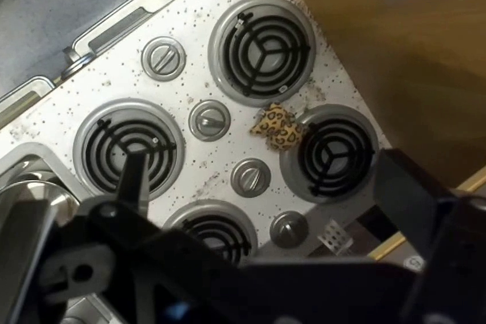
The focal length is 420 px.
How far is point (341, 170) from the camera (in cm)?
55.3
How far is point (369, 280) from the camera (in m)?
0.087
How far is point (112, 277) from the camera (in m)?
0.107
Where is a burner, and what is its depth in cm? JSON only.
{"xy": [262, 39], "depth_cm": 50.4}
